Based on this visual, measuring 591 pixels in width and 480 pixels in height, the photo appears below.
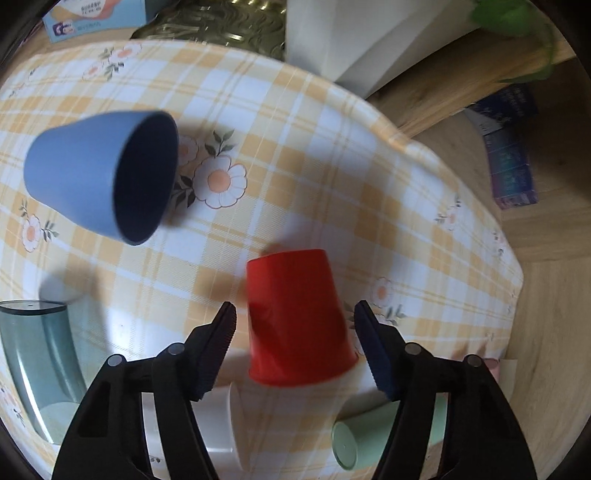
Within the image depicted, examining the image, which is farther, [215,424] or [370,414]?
[370,414]

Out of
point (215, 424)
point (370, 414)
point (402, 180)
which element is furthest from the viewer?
point (402, 180)

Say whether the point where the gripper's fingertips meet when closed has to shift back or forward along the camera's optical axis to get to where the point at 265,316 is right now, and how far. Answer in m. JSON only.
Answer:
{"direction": "back", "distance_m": 0.023}

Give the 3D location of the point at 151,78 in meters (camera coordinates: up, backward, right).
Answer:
(0.149, -0.131, -0.127)

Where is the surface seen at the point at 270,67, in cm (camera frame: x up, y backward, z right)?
(16.4, -16.2, -2.2)

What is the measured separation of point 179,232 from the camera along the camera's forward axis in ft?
0.452

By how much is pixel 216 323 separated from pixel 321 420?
155mm

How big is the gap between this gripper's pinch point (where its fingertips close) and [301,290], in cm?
2.5

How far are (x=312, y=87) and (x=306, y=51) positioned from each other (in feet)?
0.132

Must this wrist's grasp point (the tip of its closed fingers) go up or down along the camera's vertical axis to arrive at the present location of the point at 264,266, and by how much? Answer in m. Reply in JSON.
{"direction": "up", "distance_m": 0.024}

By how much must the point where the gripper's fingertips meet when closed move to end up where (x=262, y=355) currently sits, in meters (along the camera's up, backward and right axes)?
(-0.020, 0.027, -0.016)

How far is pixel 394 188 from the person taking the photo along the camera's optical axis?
0.200 meters

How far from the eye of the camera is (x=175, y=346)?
7.1cm

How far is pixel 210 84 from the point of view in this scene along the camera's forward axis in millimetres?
149

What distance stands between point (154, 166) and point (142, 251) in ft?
0.188

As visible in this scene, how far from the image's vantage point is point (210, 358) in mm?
76

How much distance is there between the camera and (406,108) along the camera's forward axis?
17.7cm

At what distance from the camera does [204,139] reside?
0.147 m

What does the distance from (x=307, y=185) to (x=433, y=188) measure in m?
0.157

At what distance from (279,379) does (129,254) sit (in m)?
0.122

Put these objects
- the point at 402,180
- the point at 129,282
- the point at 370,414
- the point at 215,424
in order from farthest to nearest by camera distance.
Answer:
the point at 402,180 > the point at 370,414 > the point at 129,282 > the point at 215,424

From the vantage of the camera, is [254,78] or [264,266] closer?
[264,266]

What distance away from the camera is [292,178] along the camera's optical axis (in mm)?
168

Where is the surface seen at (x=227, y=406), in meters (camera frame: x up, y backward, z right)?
(-0.089, -0.099, -0.037)

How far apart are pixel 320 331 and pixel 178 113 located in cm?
18.2

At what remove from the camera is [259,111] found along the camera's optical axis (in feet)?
0.527

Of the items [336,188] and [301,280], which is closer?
[301,280]
